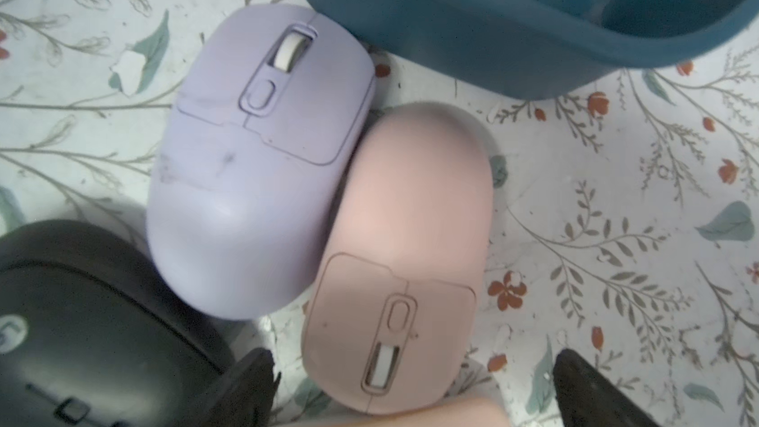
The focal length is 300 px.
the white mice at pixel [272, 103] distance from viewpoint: 9.7 centimeters
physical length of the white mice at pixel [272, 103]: 10.5 centimeters
